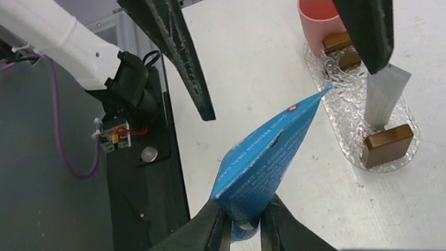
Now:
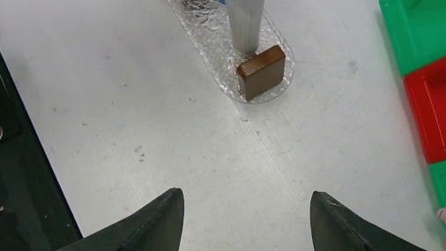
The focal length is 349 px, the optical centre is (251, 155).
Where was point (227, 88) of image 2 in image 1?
[349, 153]
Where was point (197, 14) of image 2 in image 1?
[336, 86]
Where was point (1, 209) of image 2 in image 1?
[141, 215]
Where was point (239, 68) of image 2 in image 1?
[367, 139]
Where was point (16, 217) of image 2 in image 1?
[150, 225]
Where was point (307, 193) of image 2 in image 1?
out of view
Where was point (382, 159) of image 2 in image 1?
out of view
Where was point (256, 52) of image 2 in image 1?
[385, 127]
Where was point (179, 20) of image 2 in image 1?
[316, 86]
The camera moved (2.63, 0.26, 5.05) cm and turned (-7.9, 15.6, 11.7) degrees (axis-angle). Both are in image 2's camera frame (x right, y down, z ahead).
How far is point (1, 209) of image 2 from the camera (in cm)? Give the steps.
Match in image 1: (141, 215)
Lens distortion: too large to triangulate
Estimated depth ≈ 46.5 cm
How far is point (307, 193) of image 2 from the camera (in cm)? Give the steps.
Match in image 1: out of view, so can't triangulate
Estimated depth ≈ 46.2 cm
